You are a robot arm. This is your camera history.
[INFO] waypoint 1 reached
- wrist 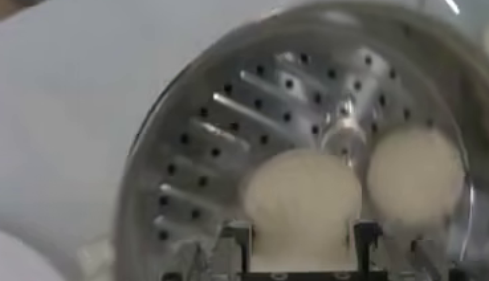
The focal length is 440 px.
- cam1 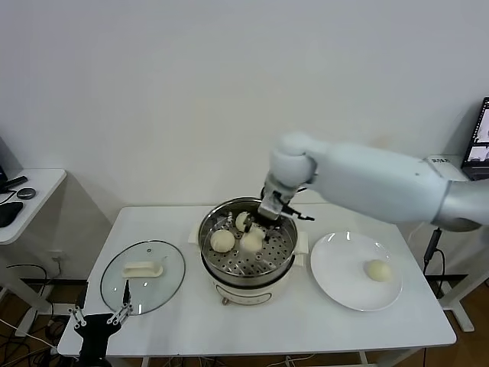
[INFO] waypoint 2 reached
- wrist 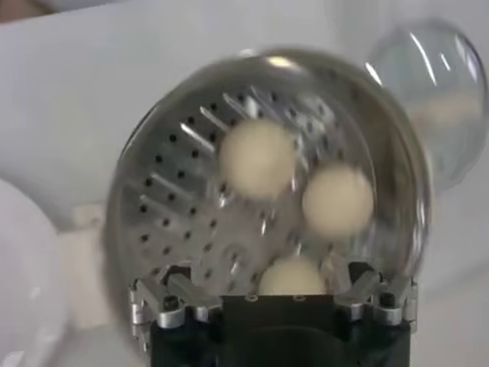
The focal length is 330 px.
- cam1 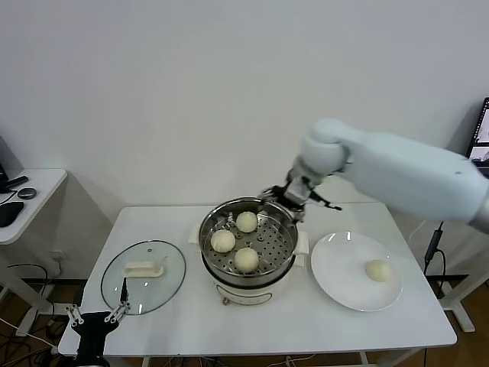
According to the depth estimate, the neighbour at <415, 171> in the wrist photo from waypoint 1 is 30.9 centimetres from the camera.
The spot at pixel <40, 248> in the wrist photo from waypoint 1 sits 44.2 centimetres from the camera.
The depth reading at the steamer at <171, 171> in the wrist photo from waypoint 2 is 30.2 centimetres.
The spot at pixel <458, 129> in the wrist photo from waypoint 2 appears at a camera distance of 58.8 centimetres.
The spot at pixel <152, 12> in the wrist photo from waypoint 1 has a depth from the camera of 45.3 centimetres.
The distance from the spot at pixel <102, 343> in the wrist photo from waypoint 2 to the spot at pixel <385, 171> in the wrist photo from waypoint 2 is 42.9 centimetres.
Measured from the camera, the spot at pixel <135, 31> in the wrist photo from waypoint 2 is 41.9 centimetres away.
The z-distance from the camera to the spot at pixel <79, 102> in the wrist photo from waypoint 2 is 40.8 centimetres.
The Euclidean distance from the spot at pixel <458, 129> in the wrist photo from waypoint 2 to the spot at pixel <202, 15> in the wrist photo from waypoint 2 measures 48.6 centimetres.
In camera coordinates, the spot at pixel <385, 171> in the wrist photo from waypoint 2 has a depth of 34.7 centimetres.
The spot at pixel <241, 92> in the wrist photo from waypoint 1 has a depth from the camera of 31.8 centimetres.
